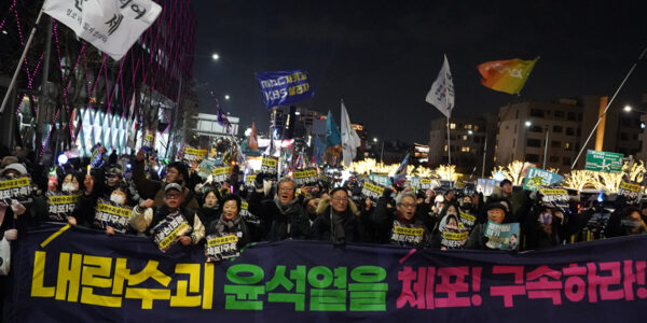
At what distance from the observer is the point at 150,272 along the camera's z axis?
5.26 metres

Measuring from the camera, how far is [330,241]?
5527mm

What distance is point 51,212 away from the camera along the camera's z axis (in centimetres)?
527

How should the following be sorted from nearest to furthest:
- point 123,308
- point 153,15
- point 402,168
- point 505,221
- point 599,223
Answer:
point 123,308 < point 505,221 < point 153,15 < point 599,223 < point 402,168

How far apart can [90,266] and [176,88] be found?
2406 inches

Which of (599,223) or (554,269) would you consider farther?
(599,223)

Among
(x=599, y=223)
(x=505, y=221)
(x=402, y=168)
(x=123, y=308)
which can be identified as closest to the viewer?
(x=123, y=308)

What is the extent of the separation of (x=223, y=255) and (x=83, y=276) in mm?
1418

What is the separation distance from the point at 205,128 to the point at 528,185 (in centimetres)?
6360

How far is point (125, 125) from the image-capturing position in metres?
44.8

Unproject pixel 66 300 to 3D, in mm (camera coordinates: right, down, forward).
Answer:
(-2557, 1388, 5102)

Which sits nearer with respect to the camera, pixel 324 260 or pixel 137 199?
pixel 324 260

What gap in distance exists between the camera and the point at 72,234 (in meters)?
5.23

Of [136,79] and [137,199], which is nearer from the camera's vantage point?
[137,199]

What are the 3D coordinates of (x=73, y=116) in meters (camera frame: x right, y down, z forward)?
(-15.63, -2.80, 32.12)

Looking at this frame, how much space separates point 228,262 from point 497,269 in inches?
115

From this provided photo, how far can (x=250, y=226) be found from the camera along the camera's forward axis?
639cm

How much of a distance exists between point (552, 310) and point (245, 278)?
11.1 ft

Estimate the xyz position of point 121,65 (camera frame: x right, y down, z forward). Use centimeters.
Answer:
(-1464, -699, 3716)

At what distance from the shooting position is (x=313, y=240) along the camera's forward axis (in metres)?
5.57

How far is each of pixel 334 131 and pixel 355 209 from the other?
11.8 meters

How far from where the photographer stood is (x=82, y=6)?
675 centimetres

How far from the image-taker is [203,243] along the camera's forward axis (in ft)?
17.6
